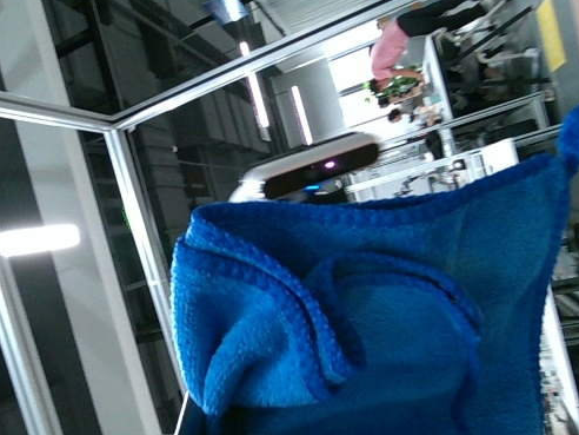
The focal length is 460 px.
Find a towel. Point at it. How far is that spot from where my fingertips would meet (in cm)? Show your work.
Where the fingertips would meet: pixel (216, 415), depth ≈ 16.4 cm
Towel: pixel (385, 366), depth ≈ 14.5 cm
Forward = object depth - fingertip depth = 14.5 - 16.4 = -1.9 cm
Right of the fingertips ≈ 5.5 cm
Down from the fingertips ≈ -2.3 cm
Total distance = sqrt(forward^2 + right^2 + down^2) = sqrt((-1.9)^2 + 5.5^2 + (-2.3)^2) = 6.3 cm
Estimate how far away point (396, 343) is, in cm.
14.3
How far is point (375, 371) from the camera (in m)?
0.145
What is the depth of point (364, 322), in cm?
14.1
